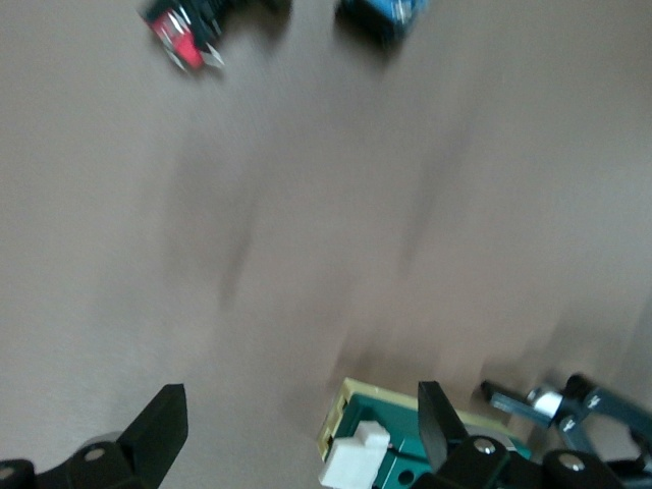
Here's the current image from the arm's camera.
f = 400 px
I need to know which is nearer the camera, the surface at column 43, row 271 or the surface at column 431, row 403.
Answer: surface at column 431, row 403
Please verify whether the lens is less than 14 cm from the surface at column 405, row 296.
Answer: nope
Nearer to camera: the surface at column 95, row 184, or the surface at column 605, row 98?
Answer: surface at column 95, row 184
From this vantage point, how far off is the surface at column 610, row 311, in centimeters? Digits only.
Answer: 27.2
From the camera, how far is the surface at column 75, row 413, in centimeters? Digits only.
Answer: 19.8
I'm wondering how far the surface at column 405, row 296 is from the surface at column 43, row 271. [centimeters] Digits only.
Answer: 18.7
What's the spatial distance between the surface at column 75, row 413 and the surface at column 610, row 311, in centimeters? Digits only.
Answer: 33.5
